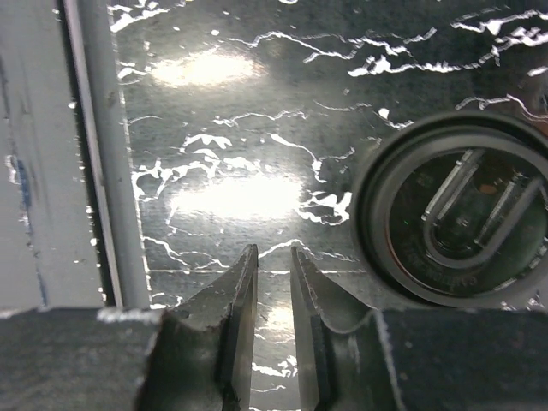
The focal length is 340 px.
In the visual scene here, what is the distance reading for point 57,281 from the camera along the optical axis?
11.71 inches

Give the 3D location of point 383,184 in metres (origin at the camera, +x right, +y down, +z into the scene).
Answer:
(0.075, -0.017, 0.236)

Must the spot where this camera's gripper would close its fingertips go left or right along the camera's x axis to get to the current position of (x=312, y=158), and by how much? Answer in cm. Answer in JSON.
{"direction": "right", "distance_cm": 2.7}

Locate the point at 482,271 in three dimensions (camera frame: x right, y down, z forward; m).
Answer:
(0.145, 0.044, 0.235)

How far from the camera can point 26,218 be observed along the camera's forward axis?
0.290m

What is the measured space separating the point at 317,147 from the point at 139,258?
174mm

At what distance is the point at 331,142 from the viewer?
0.239 metres

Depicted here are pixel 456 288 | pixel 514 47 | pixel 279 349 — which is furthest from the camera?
pixel 279 349

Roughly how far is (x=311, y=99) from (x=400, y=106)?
0.200ft

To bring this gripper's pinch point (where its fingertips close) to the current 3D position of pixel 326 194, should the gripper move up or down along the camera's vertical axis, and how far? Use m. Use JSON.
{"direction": "up", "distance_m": 0.030}

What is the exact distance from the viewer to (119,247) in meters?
0.287

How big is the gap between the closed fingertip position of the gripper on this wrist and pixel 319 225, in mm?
107

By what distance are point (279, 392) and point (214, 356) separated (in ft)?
0.809

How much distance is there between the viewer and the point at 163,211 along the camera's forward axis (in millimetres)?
271

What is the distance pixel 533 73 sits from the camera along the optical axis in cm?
21.0

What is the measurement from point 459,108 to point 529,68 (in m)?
0.046

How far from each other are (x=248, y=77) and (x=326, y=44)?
0.059m

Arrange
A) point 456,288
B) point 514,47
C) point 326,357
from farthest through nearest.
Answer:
point 456,288
point 514,47
point 326,357

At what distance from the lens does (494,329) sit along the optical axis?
0.108 feet

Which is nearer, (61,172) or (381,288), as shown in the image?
(381,288)

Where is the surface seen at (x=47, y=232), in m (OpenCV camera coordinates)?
(-0.201, 0.020, 0.291)

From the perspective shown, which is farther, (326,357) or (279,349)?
(279,349)

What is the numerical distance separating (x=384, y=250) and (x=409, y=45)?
14.1cm

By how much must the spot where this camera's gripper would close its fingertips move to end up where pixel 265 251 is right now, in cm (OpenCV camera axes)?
(-0.8, 1.3, 11.2)

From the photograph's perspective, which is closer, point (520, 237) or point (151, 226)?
point (520, 237)

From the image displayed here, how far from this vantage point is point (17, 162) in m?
0.283

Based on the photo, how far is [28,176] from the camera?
0.932 ft
